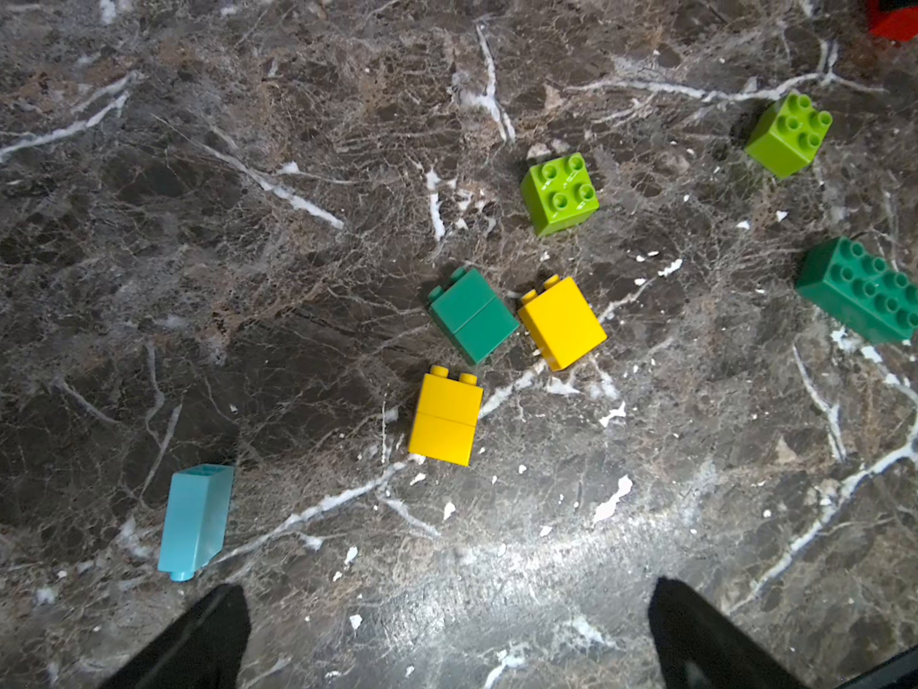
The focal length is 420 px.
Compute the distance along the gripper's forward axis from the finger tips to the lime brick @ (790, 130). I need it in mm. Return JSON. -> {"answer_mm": 216}
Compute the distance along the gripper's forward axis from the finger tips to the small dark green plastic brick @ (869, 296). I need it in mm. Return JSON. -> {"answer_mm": 170}
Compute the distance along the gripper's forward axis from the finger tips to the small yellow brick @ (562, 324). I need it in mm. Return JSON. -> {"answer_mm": 148}
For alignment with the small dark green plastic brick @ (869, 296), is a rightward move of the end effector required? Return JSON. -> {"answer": true}
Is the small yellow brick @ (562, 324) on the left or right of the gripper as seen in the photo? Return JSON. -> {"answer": "right"}
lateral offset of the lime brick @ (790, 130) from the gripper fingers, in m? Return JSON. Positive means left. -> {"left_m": -0.207}
